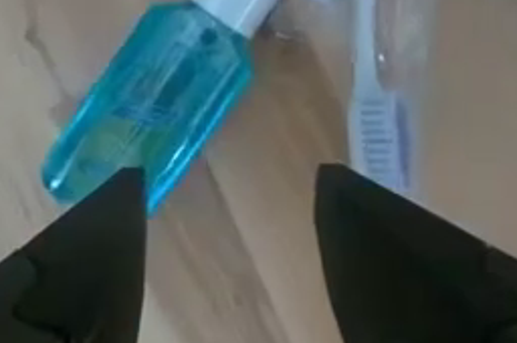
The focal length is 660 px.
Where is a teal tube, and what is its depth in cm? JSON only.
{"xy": [154, 97], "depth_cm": 18.9}
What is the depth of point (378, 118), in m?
0.194
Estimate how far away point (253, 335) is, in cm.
20.6
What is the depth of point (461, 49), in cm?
19.1
